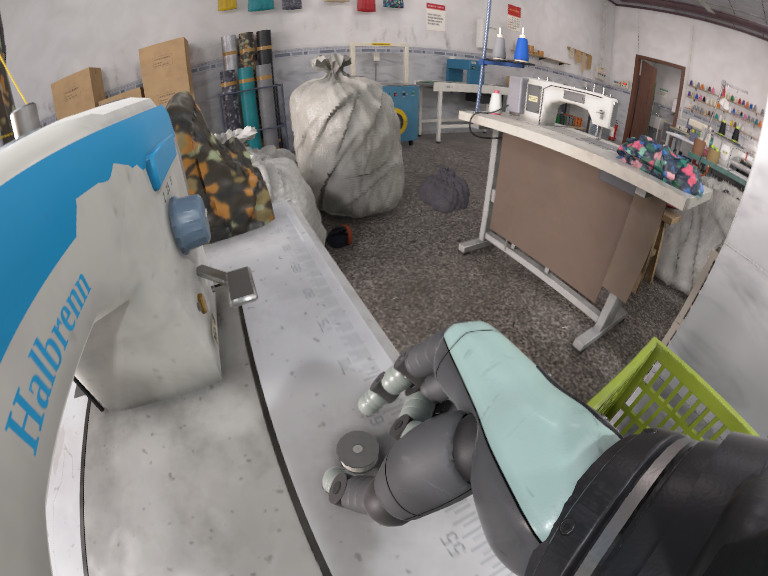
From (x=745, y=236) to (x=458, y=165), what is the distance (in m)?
3.005

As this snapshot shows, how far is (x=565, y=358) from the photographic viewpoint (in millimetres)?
1197

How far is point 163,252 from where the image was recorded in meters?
0.162

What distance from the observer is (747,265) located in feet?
1.256

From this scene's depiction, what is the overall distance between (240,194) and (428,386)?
359mm

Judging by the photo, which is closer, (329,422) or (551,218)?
(329,422)

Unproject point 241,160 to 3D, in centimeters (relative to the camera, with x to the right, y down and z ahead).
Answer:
(-18.7, -16.7, 39.2)

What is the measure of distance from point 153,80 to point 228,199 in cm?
324.5

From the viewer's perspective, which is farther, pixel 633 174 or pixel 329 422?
pixel 633 174

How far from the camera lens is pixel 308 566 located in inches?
5.29

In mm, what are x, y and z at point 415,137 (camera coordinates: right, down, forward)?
(373, -1783, 3695)

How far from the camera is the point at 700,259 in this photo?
132.0 cm

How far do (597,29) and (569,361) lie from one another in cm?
737.9

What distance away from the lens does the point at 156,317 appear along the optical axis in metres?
0.167

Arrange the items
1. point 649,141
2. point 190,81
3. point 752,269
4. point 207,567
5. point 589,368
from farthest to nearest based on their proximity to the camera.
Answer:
1. point 190,81
2. point 589,368
3. point 649,141
4. point 752,269
5. point 207,567

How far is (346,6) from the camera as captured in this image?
2.925 meters

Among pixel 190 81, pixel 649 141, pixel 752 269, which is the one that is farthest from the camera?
pixel 190 81

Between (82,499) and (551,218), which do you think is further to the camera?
(551,218)

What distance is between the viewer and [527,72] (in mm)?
4443

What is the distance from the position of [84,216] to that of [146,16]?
4.116 metres

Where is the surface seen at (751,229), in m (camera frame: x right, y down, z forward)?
(0.712, -0.113, 0.359)

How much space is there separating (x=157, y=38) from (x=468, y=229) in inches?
143.98

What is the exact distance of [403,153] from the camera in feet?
11.471
